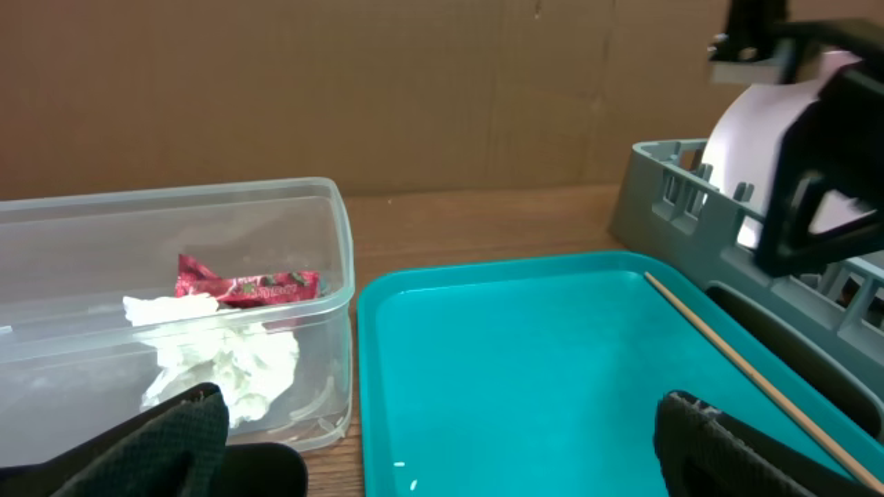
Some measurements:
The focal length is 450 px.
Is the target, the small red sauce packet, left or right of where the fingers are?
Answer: left
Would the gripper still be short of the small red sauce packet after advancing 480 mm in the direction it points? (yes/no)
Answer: No
